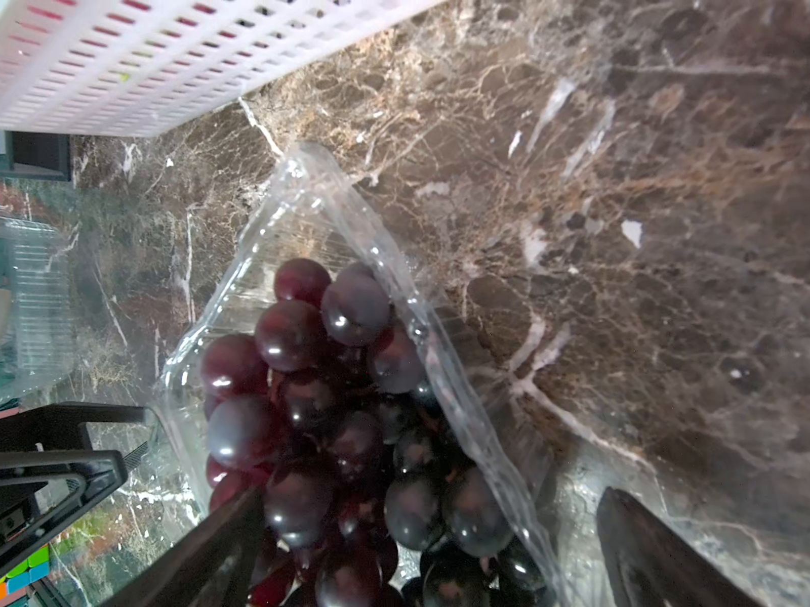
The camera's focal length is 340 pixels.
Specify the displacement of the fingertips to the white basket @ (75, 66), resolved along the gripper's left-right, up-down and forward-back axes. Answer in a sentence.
To touch the white basket, the robot must shift its gripper 13.5 centimeters to the left, 10.8 centimeters up and 9.1 centimeters forward.

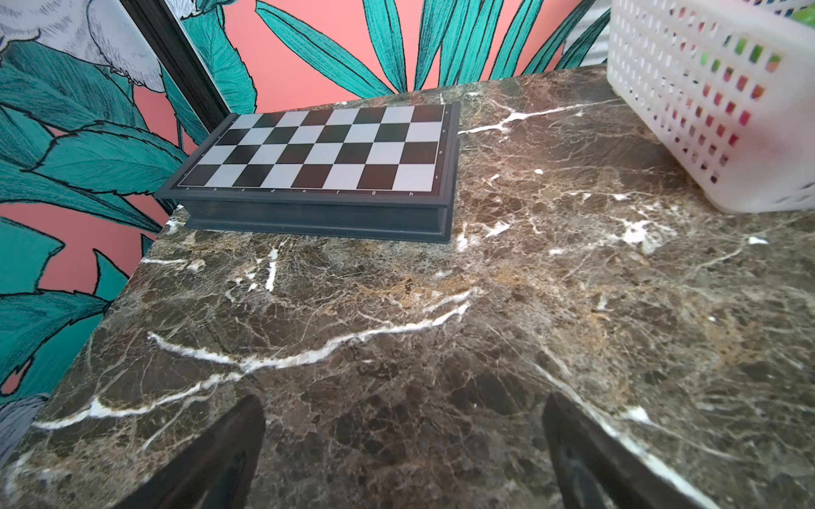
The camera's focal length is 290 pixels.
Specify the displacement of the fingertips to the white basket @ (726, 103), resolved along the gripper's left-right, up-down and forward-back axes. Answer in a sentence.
To touch the white basket, the robot must shift its gripper 19.5 centimeters to the right, 8.3 centimeters up and 12.6 centimeters forward.

